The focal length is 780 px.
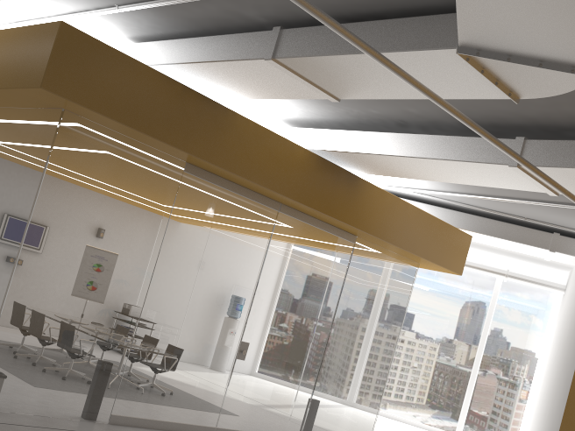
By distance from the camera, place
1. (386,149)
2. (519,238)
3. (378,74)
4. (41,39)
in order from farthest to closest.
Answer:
1. (519,238)
2. (386,149)
3. (41,39)
4. (378,74)

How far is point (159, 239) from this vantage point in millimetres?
9370

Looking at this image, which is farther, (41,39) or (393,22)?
(41,39)

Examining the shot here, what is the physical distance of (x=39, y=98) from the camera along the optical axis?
8173 millimetres

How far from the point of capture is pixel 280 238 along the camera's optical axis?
35.4ft

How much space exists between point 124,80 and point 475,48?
394 centimetres

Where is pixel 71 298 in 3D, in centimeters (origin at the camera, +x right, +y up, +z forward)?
(-241, -92, 862)

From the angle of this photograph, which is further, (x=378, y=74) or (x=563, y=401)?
(x=563, y=401)

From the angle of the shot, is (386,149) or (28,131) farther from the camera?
(386,149)

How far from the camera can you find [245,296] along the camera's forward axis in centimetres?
1044

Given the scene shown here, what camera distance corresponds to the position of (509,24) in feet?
17.4

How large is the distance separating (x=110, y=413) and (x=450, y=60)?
5.73 meters

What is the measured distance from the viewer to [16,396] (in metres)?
8.28

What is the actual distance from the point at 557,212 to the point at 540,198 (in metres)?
0.75

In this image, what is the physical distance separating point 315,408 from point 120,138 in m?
5.24

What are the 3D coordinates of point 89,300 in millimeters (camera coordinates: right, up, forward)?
(-2247, -972, 8790)

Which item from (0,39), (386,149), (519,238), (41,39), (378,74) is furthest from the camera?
(519,238)

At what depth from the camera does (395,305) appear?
41.8ft

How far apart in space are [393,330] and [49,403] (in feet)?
20.1

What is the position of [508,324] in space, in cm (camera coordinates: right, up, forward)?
(564, -278, 1968)

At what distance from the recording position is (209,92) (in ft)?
30.5

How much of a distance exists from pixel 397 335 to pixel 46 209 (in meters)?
6.66

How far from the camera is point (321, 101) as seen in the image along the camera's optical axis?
9.77m
